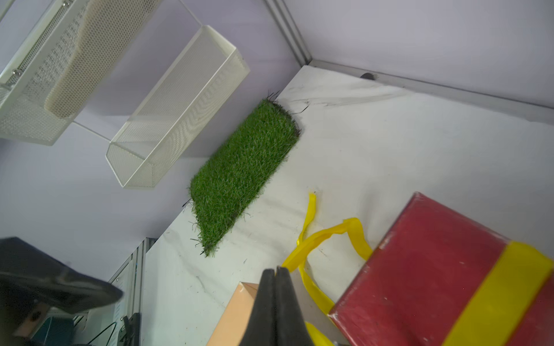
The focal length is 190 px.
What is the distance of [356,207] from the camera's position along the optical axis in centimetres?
28.3

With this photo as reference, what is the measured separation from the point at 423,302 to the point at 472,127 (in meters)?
0.217

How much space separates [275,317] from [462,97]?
0.364 metres

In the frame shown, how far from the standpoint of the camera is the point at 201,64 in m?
0.439

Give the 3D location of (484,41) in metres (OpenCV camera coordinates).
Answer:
(0.247, -0.138, 0.226)

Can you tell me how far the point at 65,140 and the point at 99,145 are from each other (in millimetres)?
55

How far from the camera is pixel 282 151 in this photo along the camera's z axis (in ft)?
1.366

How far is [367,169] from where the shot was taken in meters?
0.298

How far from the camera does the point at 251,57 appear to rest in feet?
1.701

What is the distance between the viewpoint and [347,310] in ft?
0.566

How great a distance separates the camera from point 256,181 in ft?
1.389

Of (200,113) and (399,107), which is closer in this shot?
(399,107)

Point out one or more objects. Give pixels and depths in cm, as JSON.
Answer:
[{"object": "marble", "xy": [352, 150], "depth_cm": 32.8}]

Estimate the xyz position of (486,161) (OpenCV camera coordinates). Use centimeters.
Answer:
(24.1, -0.7, 21.9)

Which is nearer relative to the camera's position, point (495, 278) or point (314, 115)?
point (495, 278)

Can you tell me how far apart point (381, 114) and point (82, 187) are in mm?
683

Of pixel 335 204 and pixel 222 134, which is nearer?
pixel 335 204

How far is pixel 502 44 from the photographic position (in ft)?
0.709
